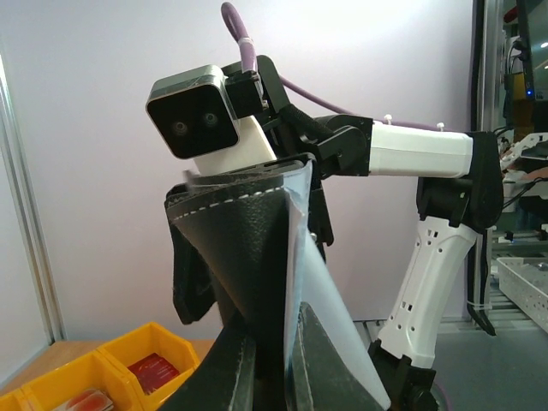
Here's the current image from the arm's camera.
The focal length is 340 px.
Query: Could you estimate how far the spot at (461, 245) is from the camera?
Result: 41.7 cm
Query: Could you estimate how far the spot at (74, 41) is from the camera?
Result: 69.8 cm
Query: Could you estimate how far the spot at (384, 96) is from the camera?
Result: 67.5 cm
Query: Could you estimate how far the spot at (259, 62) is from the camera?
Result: 26.8 cm
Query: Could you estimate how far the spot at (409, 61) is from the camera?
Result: 65.8 cm
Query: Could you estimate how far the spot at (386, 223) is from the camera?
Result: 73.6 cm
